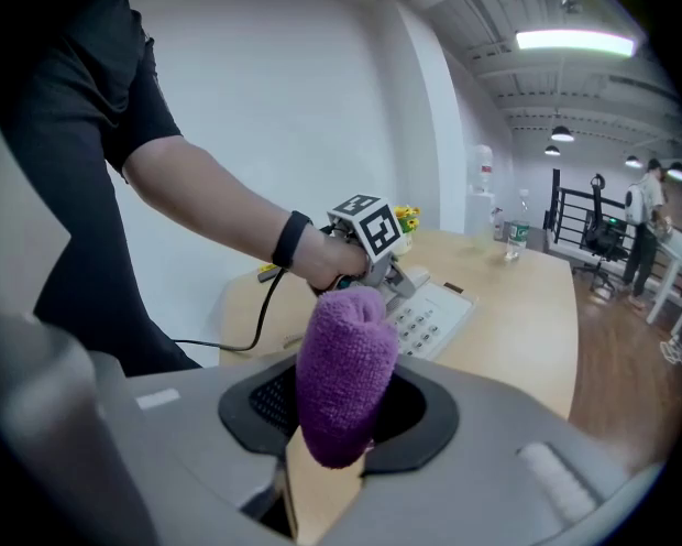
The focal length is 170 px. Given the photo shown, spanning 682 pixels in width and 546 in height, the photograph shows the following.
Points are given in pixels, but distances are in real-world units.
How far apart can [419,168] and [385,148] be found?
0.29 m

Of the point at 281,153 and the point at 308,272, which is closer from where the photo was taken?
the point at 308,272

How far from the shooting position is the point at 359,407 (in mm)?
68

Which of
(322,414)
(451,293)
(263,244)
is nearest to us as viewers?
(322,414)

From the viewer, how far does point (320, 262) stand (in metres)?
0.20

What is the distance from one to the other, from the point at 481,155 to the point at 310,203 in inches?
65.55

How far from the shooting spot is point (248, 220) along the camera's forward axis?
0.18 meters

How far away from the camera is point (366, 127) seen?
2.693 ft

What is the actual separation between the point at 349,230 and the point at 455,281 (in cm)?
36.9

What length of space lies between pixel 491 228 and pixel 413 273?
43.3cm

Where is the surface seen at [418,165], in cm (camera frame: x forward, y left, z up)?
(99.4, -55.3, 76.4)

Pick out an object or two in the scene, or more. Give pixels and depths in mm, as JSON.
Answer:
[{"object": "telephone", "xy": [431, 316], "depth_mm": 259}, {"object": "cloth", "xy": [344, 370], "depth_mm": 66}]

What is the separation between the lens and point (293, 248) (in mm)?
191

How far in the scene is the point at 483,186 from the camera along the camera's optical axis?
1.21 metres

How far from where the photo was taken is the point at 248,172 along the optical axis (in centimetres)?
61.5

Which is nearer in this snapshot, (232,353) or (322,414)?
(322,414)

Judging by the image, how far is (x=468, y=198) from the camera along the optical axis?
1.31 metres

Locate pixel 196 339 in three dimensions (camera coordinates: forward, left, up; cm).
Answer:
(66.8, 74.8, -34.8)
